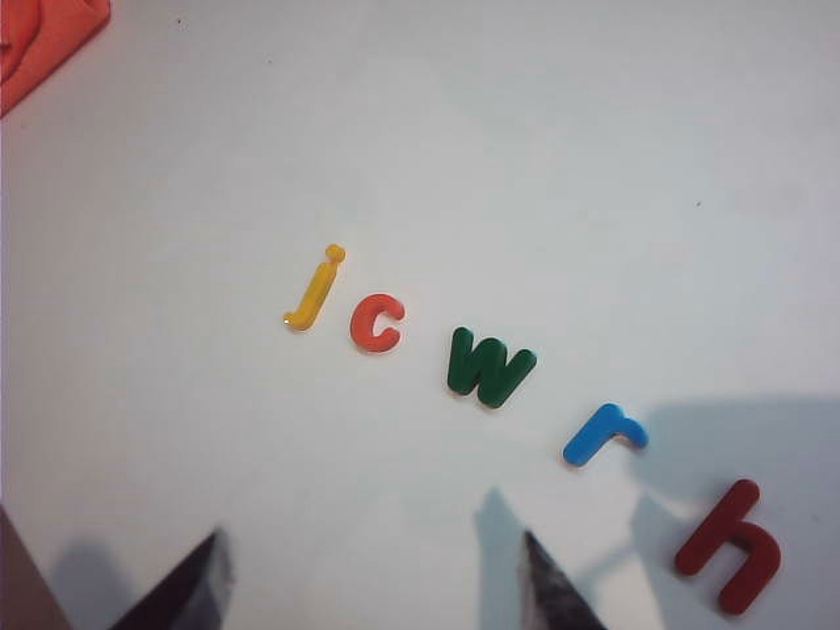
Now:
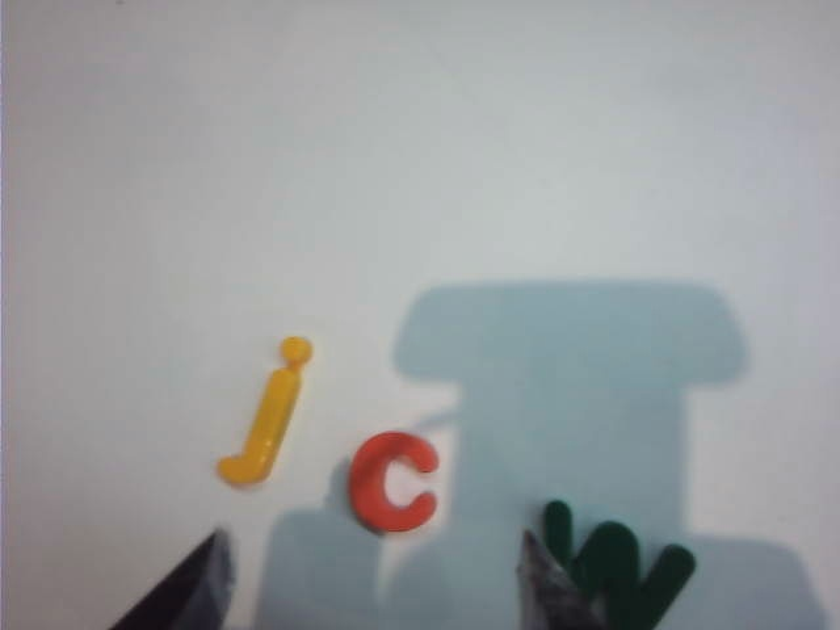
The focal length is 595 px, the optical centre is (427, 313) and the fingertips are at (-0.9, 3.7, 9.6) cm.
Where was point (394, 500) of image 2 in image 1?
[374, 333]
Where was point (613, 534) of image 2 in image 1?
[489, 344]
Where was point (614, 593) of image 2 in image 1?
[483, 378]
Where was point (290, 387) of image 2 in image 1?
[329, 273]
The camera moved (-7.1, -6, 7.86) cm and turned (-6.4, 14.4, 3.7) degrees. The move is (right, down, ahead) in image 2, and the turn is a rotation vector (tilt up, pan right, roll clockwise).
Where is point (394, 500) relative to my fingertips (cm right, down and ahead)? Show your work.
Same point in image 1: (374, 333)
Lens distortion: small
Without the rotation = (374, 333) rotated by (6.4, -14.4, -3.7) degrees = (215, 274)
Disparity in y = 274 - 500 = -226 px
Pixels from centre = 274 - 313 = -39 px
Depth = (focal length * move down - pixels from centre * move ahead) / disparity = (595 * (-6) - (-39) * 7.86) / (-226) = (-3570 - (-306.54)) / (-226) = -3263.46 / (-226) = 14.4 cm
Right of the camera = (x - centre x) * depth / focal length = (394 - 427) * 14.4 / 595 = -0.8 cm
Down from the camera = (y - centre y) * depth / focal length = (500 - 313) * 14.4 / 595 = 4.5 cm
From the fingertips = (right, down, depth) - fingertips = (-0.8, 4.5, 14.4) - (-0.9, 3.7, 9.6) = (0.1, 0.8, 4.8) cm
Between the fingers? no
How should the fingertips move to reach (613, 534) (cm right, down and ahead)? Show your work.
Same point in image 1: (489, 344)
Lens distortion: small
Without the rotation = (489, 344) rotated by (6.4, -14.4, -3.7) degrees = (338, 278)
Disparity in x = 338 - 613 = -275 px
Pixels from centre = 338 - 427 = -89 px
Depth = (focal length * move right - pixels from centre * move ahead) / disparity = (595 * (-7.1) - (-89) * 7.86) / (-275) = (-4224.5 - (-699.54)) / (-275) = -3524.96 / (-275) = 12.8 cm
Right of the camera = (x - centre x) * depth / focal length = (613 - 427) * 12.8 / 595 = 4.0 cm
Down from the camera = (y - centre y) * depth / focal length = (534 - 313) * 12.8 / 595 = 4.8 cm
From the fingertips = (right, down, depth) - fingertips = (4.0, 4.8, 12.8) - (-0.9, 3.7, 9.6) = (4.9, 1.1, 3.2) cm
Between the fingers? no
